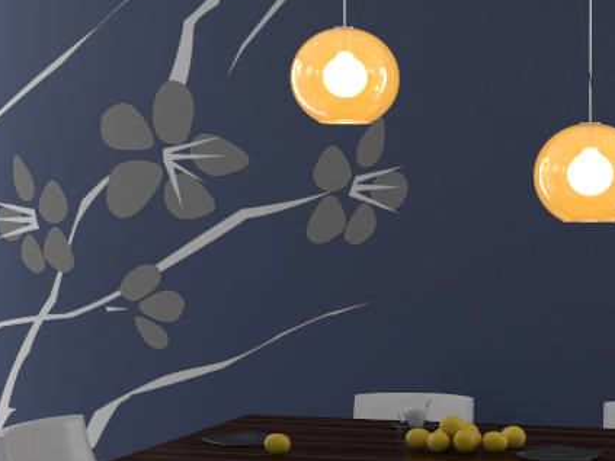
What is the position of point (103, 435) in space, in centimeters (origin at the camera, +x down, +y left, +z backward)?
(100, 98, -640)

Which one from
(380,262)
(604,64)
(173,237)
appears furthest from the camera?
(173,237)

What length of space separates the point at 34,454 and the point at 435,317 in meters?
1.88

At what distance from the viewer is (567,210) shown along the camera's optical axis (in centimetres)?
391

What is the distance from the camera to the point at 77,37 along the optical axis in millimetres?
6434

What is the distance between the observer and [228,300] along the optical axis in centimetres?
615

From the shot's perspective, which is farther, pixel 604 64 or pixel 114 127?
pixel 114 127

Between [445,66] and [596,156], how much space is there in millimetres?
1997

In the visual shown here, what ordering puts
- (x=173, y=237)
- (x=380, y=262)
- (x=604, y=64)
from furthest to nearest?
(x=173, y=237) → (x=380, y=262) → (x=604, y=64)

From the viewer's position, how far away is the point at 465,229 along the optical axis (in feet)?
18.7

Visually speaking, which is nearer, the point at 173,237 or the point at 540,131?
the point at 540,131

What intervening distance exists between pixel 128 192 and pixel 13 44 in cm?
95

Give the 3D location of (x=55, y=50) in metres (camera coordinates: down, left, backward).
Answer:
(-0.87, 1.20, -6.48)

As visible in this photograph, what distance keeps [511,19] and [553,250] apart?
1.03 metres

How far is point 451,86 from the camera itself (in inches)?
226

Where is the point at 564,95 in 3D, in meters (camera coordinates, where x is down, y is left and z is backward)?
(-0.59, -1.12, -5.55)

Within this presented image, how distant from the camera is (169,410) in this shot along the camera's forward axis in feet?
20.6

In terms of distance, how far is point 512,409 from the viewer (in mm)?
5639

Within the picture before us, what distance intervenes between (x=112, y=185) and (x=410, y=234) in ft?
4.96

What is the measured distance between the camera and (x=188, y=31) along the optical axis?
622 cm

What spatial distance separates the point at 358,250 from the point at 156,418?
130cm

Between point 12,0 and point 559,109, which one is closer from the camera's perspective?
point 559,109

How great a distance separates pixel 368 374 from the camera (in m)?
5.89
